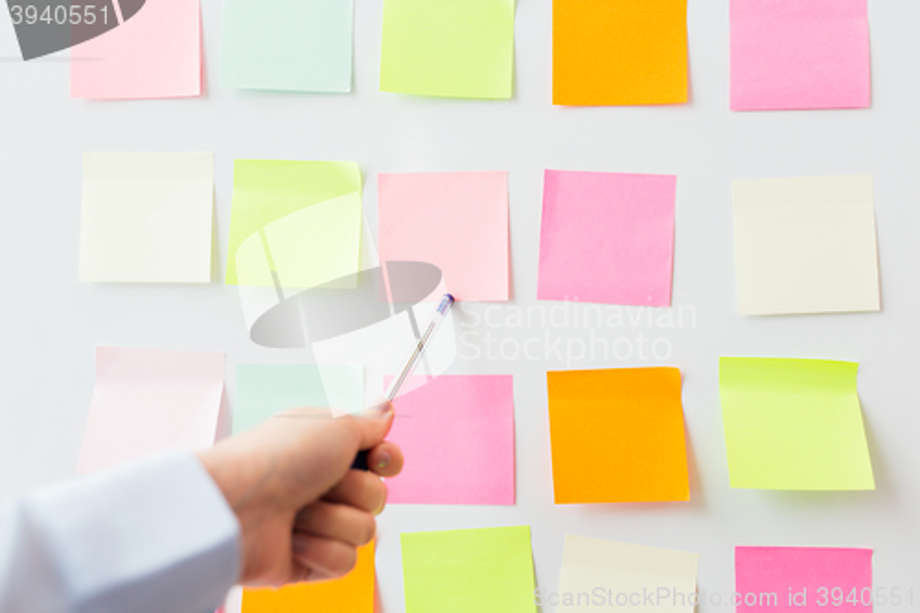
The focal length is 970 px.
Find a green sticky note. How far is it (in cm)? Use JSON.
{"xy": [793, 424], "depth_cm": 53.1}
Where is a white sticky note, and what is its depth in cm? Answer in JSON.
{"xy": [806, 245], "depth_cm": 53.1}
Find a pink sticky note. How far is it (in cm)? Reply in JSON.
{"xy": [151, 405], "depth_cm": 55.5}
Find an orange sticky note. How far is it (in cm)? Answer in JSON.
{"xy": [617, 435], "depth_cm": 53.7}
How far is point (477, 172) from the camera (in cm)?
54.0
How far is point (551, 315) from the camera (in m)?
0.544
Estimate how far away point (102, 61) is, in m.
0.553
